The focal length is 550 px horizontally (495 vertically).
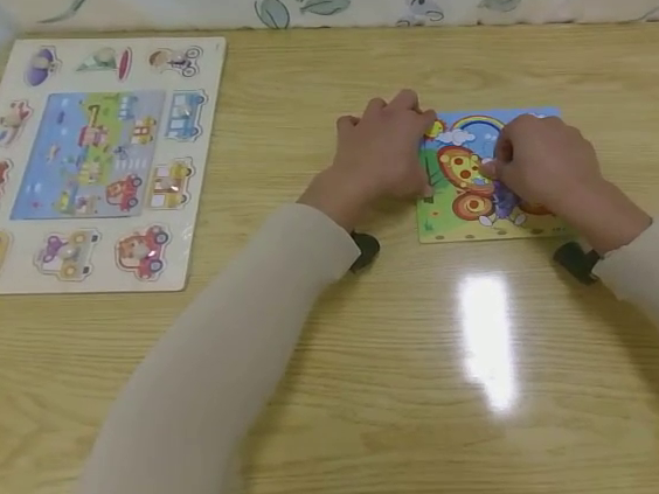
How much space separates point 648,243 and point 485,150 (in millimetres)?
200

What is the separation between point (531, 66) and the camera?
52.9 cm

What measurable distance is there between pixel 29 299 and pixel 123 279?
0.267ft

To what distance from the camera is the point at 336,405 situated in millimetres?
463

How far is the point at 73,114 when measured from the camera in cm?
58.5

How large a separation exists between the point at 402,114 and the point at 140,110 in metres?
0.278

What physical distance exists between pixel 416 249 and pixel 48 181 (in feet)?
1.160

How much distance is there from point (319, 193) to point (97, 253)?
0.234 meters

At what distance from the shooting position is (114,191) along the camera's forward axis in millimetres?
551

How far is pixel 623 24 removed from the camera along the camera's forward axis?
526 mm

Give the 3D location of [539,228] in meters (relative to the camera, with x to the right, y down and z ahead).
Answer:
(0.187, -0.016, 0.468)

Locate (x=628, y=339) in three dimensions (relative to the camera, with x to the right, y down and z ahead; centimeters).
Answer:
(24.9, 8.8, 43.6)

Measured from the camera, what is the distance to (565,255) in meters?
0.450

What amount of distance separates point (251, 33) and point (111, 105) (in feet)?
0.535

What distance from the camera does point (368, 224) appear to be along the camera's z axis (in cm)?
50.3

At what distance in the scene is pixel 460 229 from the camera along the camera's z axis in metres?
0.485

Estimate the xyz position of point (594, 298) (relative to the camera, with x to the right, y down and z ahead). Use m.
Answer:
(0.221, 0.050, 0.438)

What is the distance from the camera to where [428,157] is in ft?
1.671
